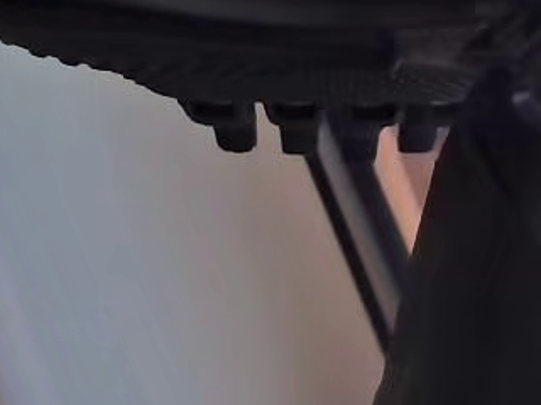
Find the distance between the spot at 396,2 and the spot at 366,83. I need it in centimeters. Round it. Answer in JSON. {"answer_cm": 2}
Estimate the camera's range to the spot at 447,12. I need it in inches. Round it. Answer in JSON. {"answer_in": 2}
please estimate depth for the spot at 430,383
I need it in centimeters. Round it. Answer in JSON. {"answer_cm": 7}
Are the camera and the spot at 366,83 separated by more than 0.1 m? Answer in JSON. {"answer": false}
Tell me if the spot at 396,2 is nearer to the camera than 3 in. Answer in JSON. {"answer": true}
